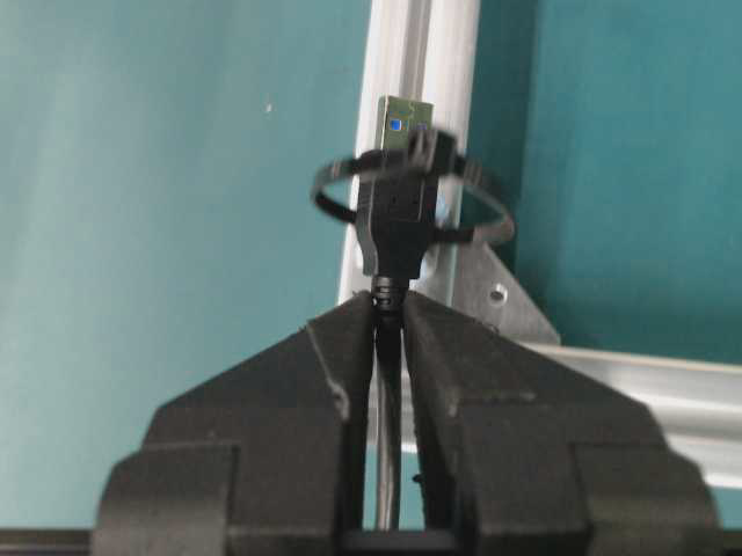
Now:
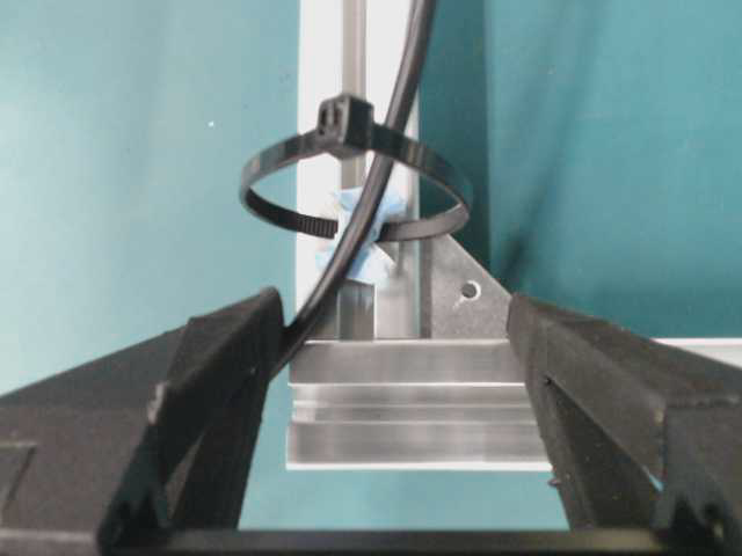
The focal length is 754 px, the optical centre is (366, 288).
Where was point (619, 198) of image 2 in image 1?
[639, 221]
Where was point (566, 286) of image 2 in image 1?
[580, 297]
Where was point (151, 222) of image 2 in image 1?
[201, 195]
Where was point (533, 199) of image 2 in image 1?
[560, 213]
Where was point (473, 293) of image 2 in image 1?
[501, 297]
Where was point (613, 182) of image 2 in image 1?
[635, 205]
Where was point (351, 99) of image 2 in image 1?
[439, 131]
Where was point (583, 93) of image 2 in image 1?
[617, 118]
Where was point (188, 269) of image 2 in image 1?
[233, 242]
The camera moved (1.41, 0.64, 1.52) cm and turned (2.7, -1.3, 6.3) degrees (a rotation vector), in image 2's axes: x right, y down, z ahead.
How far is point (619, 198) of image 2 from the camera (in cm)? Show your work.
Match in image 1: (639, 221)
Lens distortion: small
With the camera's turn undone = (639, 221) rotated by (-2.7, 1.3, -6.3) degrees = (650, 226)
Parallax in x = 650 - 619 = 31 px
Pixels from centre = 650 - 366 = 284 px
Depth = (focal length * move right - pixels from centre * move ahead) / parallax = (754 * 1.41 - 284 * 1.52) / 31 = (1063.14 - 431.68) / 31 = 631.46 / 31 = 20.4 cm
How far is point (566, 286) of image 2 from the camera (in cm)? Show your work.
Match in image 1: (580, 297)
Lens distortion: small
With the camera's turn undone = (580, 297) rotated by (-2.7, 1.3, -6.3) degrees = (600, 308)
Parallax in x = 600 - 566 = 34 px
Pixels from centre = 600 - 366 = 234 px
Depth = (focal length * move right - pixels from centre * move ahead) / parallax = (754 * 1.41 - 234 * 1.52) / 34 = (1063.14 - 355.68) / 34 = 707.46 / 34 = 20.8 cm
